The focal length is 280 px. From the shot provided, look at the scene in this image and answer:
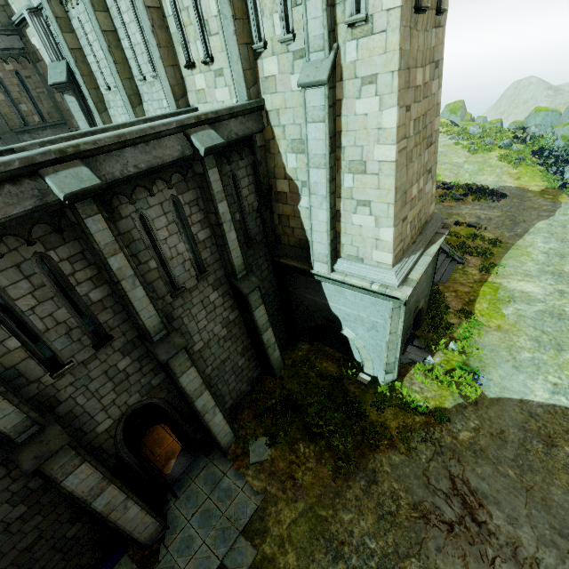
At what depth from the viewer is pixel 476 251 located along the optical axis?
1800cm

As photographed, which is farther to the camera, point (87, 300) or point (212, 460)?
point (212, 460)

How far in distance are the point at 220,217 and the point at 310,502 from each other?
9.29 m

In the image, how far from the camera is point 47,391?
6.43 metres

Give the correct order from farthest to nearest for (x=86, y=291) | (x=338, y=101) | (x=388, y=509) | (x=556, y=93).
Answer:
(x=556, y=93) → (x=388, y=509) → (x=338, y=101) → (x=86, y=291)

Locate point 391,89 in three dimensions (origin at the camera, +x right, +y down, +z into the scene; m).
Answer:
(2.44, -4.45, 6.48)

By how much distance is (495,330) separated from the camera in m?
12.7

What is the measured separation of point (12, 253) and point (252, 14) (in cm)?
811

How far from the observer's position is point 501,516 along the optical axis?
806 cm

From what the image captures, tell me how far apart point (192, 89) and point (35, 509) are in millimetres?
13041

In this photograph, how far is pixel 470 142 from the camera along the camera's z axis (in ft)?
109

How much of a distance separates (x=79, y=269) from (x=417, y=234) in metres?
10.0

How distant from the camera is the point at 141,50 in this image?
34.8 ft

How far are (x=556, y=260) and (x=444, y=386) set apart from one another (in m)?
12.1

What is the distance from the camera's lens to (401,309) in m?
9.10

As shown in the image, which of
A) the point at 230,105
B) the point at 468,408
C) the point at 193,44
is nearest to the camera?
the point at 230,105

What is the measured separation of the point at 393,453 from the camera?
946cm

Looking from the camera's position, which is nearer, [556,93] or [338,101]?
[338,101]

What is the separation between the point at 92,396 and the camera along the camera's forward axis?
23.6 feet

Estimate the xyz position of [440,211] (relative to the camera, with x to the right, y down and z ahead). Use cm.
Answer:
(1295, -609, 2361)

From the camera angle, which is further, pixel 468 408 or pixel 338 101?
pixel 468 408

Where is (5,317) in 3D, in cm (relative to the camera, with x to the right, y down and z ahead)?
(-544, 65, 555)

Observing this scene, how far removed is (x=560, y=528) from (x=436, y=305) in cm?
825
